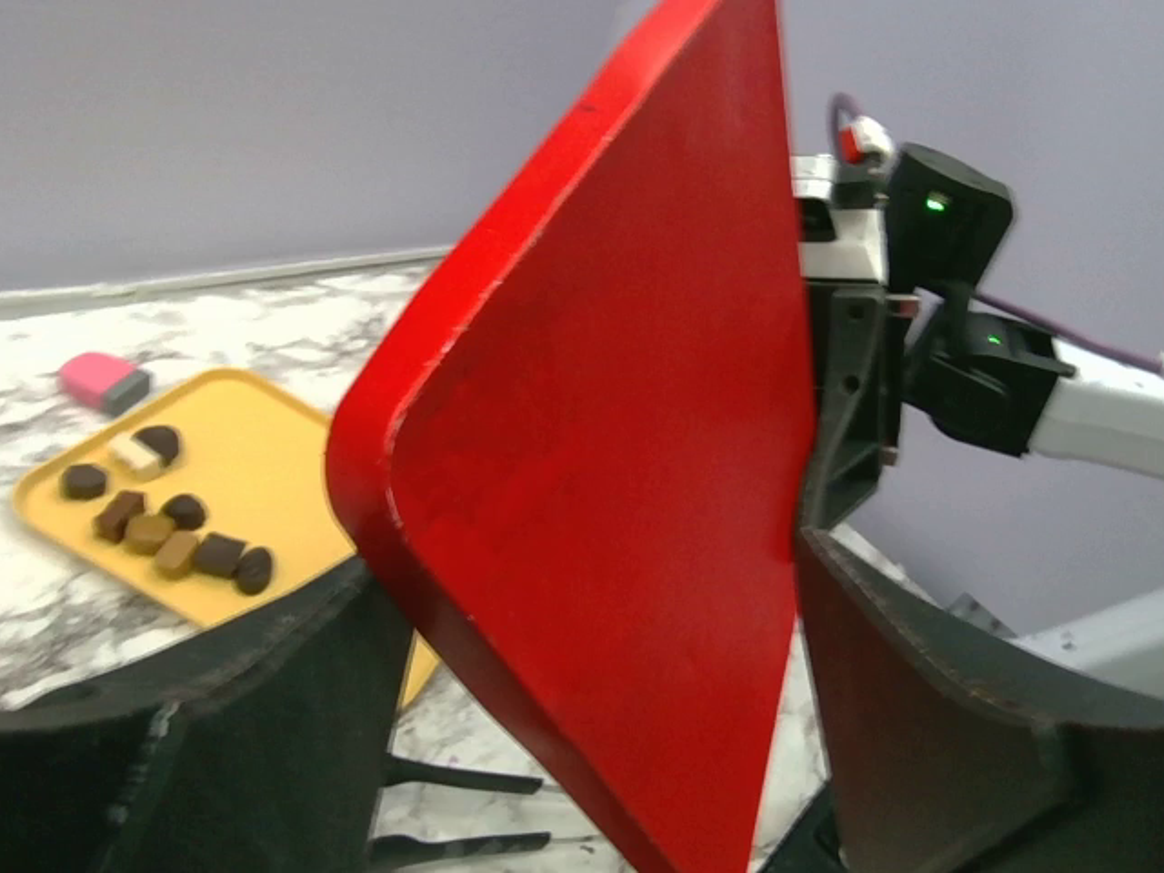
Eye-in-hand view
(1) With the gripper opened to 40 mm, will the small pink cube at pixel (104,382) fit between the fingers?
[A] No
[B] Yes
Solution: A
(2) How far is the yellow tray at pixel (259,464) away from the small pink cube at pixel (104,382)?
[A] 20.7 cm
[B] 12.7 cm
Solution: B
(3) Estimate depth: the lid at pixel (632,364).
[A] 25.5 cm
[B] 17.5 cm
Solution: B
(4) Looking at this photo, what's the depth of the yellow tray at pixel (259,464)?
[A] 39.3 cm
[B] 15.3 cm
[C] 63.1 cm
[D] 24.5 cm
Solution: C
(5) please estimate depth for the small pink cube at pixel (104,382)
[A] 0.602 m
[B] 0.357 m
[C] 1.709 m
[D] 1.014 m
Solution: A
